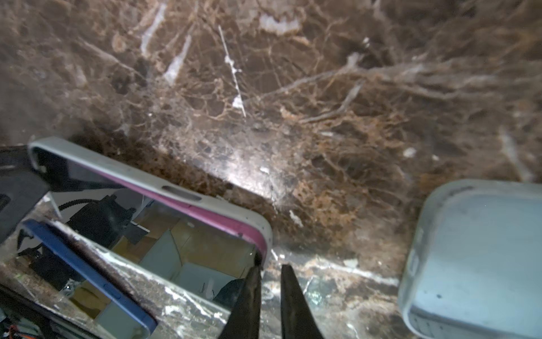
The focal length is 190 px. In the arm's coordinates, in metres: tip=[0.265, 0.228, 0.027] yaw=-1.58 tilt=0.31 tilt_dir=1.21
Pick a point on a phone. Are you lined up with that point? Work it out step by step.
Phone: pixel (140, 225)
Where the gripper would land: (277, 252)
Gap right in the picture ≈ -0.084 m
Gap up in the picture ≈ 0.009 m
Picture right, in the arm's axes = (cos(yaw), sin(yaw)) = (cos(-1.58), sin(-1.58)) = (-0.009, -1.000)
Picture up, in the arm's axes = (-sin(yaw), cos(yaw)) = (1.000, -0.009)
Move = gap right × picture right + gap up × picture up = -0.084 × (-0.009, -1.000) + 0.009 × (1.000, -0.009) = (0.010, 0.084) m
New position = tip + move = (0.265, 0.228) + (0.010, 0.084) = (0.275, 0.312) m
Distance to move = √(0.010² + 0.084²) = 0.085 m
Lined up (within 0.02 m)? 0.085 ≥ 0.02, so no
